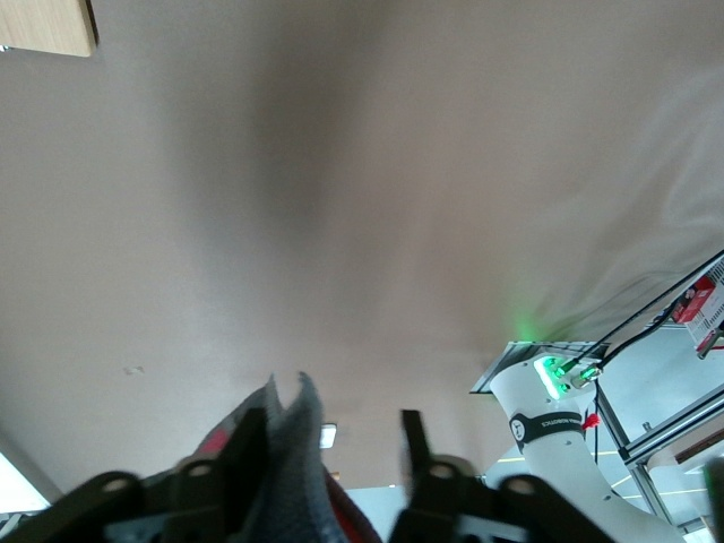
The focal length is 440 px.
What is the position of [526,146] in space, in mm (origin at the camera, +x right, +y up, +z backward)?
(182, 142, -489)

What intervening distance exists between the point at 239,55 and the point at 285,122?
0.241 ft

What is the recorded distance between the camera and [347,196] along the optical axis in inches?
20.06

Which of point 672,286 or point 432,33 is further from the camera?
point 672,286

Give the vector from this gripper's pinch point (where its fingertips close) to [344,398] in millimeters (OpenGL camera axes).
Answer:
(-30, -191, -711)

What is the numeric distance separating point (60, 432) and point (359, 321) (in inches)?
25.16

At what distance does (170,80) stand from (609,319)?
2.531 ft

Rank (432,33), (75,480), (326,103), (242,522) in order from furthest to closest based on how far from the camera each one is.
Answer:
1. (75,480)
2. (326,103)
3. (432,33)
4. (242,522)

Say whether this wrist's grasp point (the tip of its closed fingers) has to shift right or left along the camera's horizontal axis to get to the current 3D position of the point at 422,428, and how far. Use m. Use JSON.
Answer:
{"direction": "right", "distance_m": 0.029}

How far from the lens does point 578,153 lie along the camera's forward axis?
0.505 m

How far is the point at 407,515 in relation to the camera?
0.300 ft

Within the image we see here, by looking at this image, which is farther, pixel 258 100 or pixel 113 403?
pixel 113 403

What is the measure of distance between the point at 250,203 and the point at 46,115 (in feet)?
0.661

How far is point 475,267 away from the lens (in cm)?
63.0

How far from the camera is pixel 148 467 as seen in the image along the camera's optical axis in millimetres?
1008

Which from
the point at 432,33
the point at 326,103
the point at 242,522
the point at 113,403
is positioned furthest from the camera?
the point at 113,403

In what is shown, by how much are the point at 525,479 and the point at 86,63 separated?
0.447 meters

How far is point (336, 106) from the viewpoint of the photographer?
0.429m

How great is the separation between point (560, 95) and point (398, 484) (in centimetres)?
120.8

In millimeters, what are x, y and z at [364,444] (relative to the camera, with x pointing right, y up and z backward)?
(0, -414, -1060)

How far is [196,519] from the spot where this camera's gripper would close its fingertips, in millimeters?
79

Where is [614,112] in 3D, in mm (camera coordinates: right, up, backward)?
(271, 175, -471)

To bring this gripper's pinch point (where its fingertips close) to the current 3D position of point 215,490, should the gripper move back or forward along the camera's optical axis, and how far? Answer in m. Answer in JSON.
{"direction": "back", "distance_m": 0.058}

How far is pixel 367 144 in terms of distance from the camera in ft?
1.517

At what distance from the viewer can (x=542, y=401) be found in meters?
0.795

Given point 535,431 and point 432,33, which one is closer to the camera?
point 432,33

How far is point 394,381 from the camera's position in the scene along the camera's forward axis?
0.848 meters
